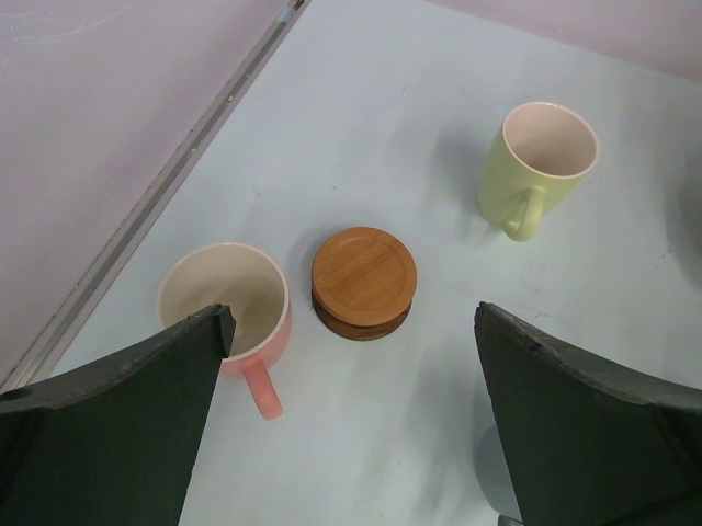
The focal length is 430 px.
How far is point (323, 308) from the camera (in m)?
0.357
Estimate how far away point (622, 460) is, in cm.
6.9
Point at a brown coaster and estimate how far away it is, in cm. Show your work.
Pixel: (364, 271)
Endpoints: (364, 227), (364, 340)
Size in the image = 340 - 227 = 113 px
True size ≈ 9.9 cm
Distance = focal length * true size / size in the image = 430 * 9.9 / 113 = 37.7 cm
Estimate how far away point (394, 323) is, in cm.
36.9
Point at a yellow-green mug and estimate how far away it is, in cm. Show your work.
Pixel: (544, 148)
Endpoints: (497, 135), (565, 195)
Size in the image = sqrt((565 - 497)^2 + (195 - 135)^2) = 91 px
True size ≈ 7.5 cm
Distance = focal length * true size / size in the image = 430 * 7.5 / 91 = 35.4 cm
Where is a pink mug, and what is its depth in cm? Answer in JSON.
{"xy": [235, 274], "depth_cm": 31.2}
